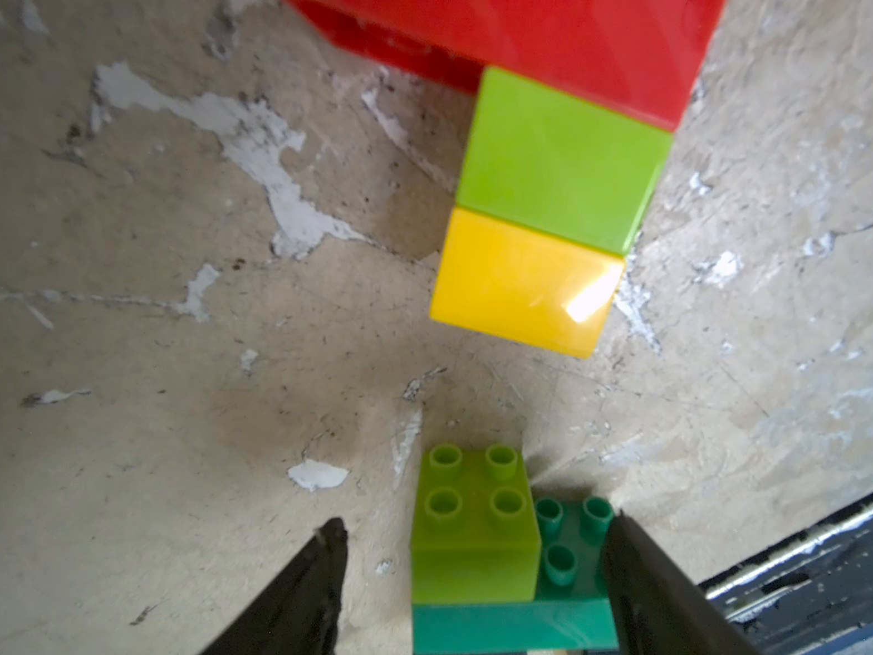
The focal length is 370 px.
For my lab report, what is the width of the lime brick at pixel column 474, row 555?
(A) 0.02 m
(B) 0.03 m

(B)

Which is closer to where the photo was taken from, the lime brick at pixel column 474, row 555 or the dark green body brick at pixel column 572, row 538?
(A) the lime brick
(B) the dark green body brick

(A)

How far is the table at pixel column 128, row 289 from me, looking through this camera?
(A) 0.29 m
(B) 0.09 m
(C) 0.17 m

(B)

